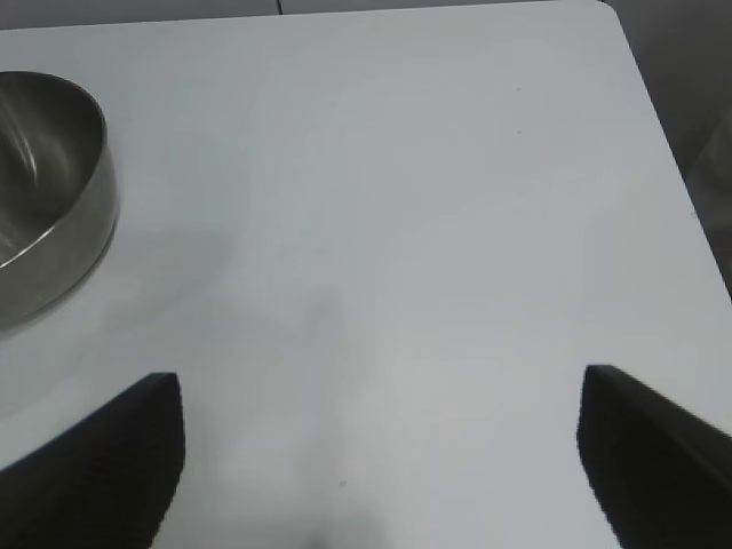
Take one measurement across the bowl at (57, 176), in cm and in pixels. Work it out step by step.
Actual size ≈ 15.5 cm
Edges: (58, 78), (58, 297)
Size in pixels = 297 - 78 = 219 px
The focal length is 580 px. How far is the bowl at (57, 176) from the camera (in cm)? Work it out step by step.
Distance from the camera = focal length * actual size / size in pixels = 580 * 15.5 / 219 = 41.1 cm
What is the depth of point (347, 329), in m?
0.37
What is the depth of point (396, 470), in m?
0.31
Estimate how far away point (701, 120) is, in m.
0.74
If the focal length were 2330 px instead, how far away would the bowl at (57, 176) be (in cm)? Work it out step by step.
Distance from the camera = focal length * actual size / size in pixels = 2330 * 15.5 / 219 = 164.9 cm
